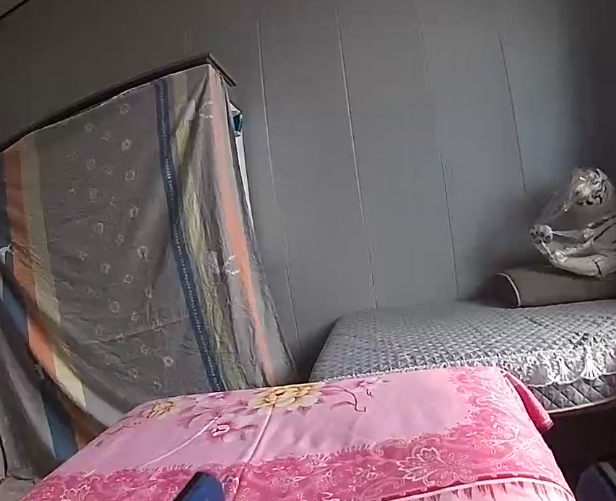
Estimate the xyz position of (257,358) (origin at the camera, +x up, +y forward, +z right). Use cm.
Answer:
(-40.2, 165.0, -19.8)

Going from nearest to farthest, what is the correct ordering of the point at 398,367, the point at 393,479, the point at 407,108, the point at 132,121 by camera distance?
the point at 393,479 < the point at 398,367 < the point at 132,121 < the point at 407,108

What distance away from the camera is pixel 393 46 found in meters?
2.062

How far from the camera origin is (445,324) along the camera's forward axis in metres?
1.596

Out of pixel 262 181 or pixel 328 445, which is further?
pixel 262 181

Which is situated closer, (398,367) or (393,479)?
(393,479)

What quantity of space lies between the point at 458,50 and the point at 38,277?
7.342 ft

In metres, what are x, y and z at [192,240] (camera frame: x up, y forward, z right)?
(0.051, 1.659, -0.440)

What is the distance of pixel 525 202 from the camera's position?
1.997m

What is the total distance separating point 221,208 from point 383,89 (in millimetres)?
1012

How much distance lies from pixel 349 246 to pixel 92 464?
1.664 metres

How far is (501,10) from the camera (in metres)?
1.979

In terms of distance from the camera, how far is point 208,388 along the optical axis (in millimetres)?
1659

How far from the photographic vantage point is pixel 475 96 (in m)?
2.016

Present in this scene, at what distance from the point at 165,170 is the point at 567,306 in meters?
1.692

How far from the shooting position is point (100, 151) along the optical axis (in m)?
1.709

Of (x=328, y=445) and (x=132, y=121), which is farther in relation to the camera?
(x=132, y=121)

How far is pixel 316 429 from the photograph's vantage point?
586mm

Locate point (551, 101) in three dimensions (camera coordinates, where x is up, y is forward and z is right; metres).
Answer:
(0.835, 1.962, 1.181)

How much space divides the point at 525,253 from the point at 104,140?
200.2 centimetres

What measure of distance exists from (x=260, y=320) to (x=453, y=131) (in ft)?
4.159

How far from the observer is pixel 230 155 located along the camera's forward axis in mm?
1746

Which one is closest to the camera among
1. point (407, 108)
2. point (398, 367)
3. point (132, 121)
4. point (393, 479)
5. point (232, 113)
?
point (393, 479)
